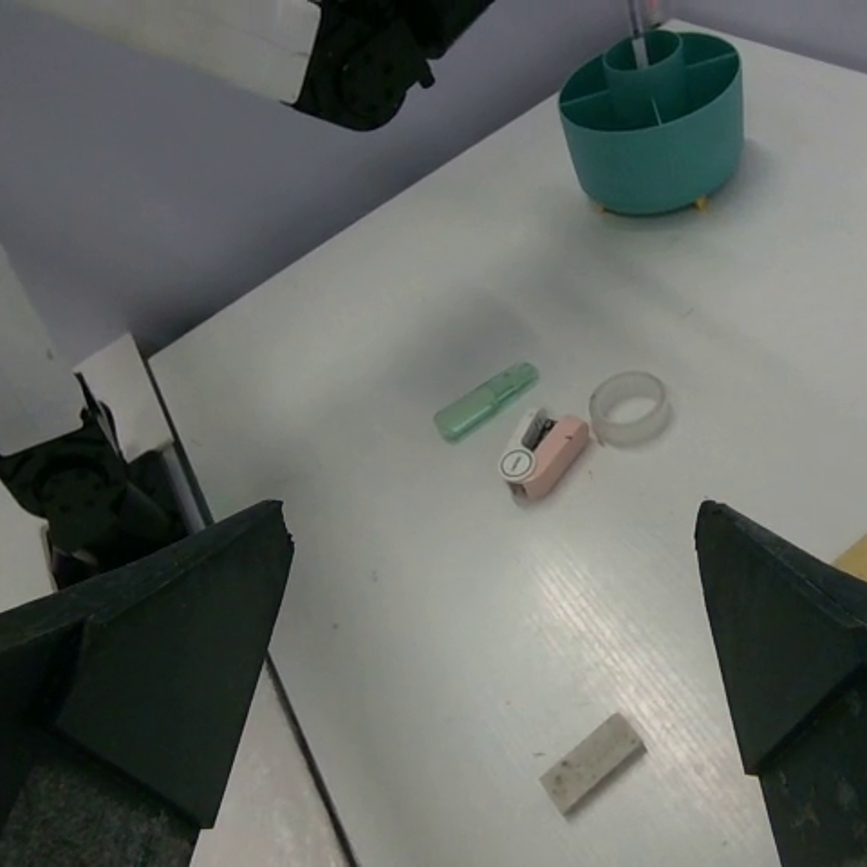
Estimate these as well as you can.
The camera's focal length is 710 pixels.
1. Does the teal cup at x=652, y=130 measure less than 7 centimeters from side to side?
no
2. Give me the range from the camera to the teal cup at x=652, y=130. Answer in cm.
52.8 centimeters
